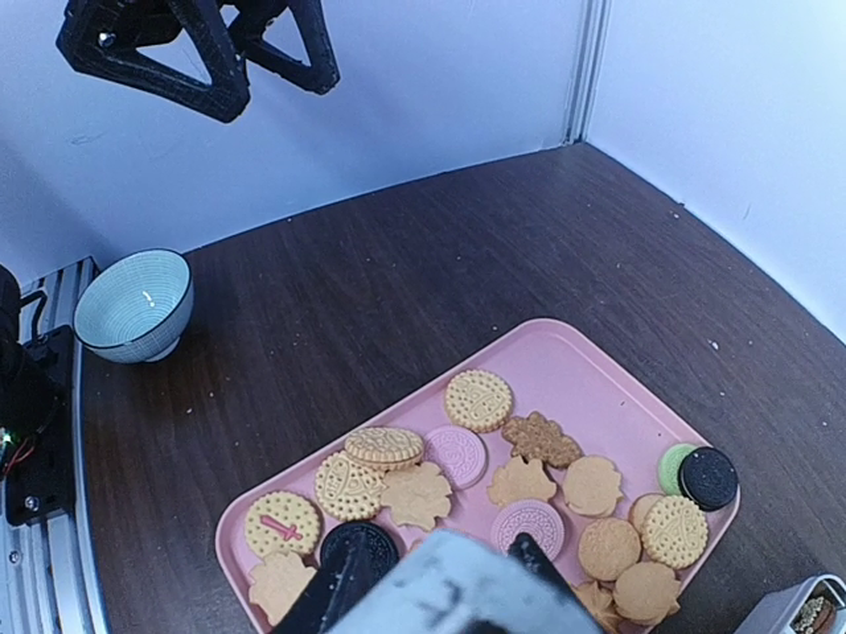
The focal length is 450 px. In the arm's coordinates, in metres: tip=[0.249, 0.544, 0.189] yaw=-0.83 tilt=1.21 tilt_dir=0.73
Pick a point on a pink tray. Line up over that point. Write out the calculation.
Pink tray: at (562, 377)
Spot straight below the gripper: (430, 624)
Offset right in the picture ≈ 0.101 m
Offset up in the picture ≈ 0.172 m
Picture right, in the arm's axes = (cos(yaw), sin(yaw)) = (cos(-0.83), sin(-0.83)) = (0.675, -0.738)
Picture up, in the arm's axes = (-sin(yaw), cos(yaw)) = (0.738, 0.675)
Move = offset right × picture right + offset up × picture up = 0.101 × (0.675, -0.738) + 0.172 × (0.738, 0.675) = (0.195, 0.042) m
Target = tip + move = (0.249, 0.544) + (0.195, 0.042) = (0.444, 0.586) m
Length of the move = √(0.195² + 0.042²) = 0.199 m
Already lined up (within 0.02 m)? 0.199 ≥ 0.02, so no
